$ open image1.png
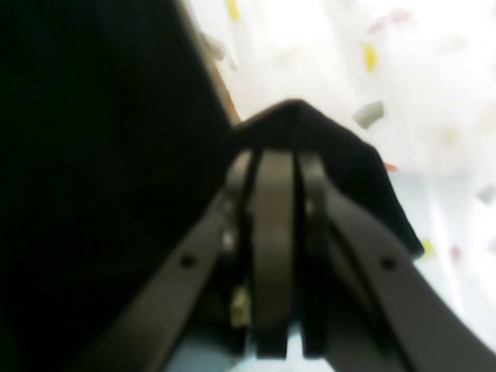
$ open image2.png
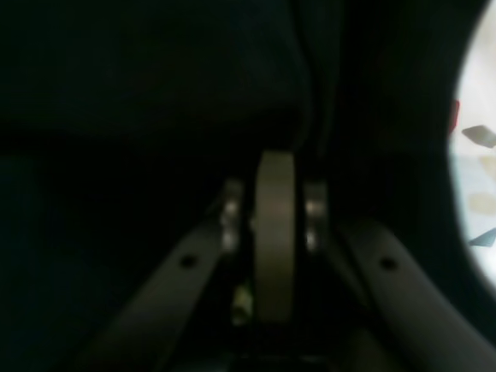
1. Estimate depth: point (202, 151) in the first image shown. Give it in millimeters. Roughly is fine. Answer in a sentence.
Point (202, 151) in the first image shown is at a depth of 152 mm.
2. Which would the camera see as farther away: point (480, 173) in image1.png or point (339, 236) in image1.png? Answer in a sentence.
Of point (480, 173) in image1.png and point (339, 236) in image1.png, the one sitting further away is point (480, 173) in image1.png.
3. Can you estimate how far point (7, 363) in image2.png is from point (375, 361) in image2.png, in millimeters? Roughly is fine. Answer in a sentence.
Between point (375, 361) in image2.png and point (7, 363) in image2.png, the distance is 176 mm.
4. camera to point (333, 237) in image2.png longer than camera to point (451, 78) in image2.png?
no
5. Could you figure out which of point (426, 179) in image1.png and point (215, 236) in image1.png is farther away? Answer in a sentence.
Measured from the camera, the farther of point (426, 179) in image1.png and point (215, 236) in image1.png is point (426, 179) in image1.png.
